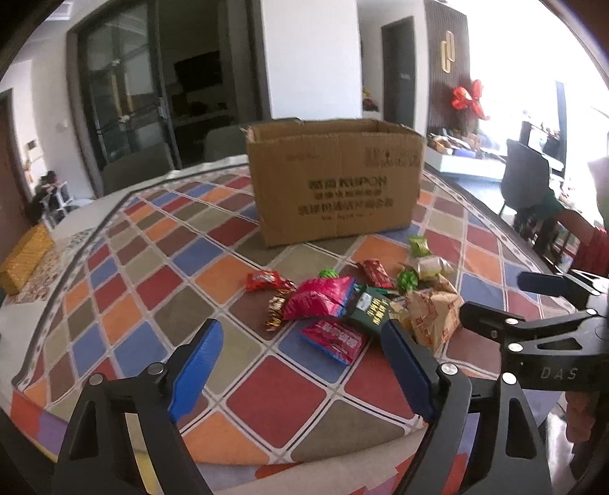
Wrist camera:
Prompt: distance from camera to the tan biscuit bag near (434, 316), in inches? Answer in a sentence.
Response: The camera sees the tan biscuit bag near (434, 316) at a depth of 7.1 inches.

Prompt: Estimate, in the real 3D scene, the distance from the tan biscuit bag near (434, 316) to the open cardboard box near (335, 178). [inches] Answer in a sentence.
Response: Going straight from the tan biscuit bag near (434, 316) to the open cardboard box near (335, 178) covers 7.5 inches.

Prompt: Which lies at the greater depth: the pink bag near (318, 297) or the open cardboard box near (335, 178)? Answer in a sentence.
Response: Seen from the camera, of the pink bag near (318, 297) and the open cardboard box near (335, 178) the further one is the open cardboard box.

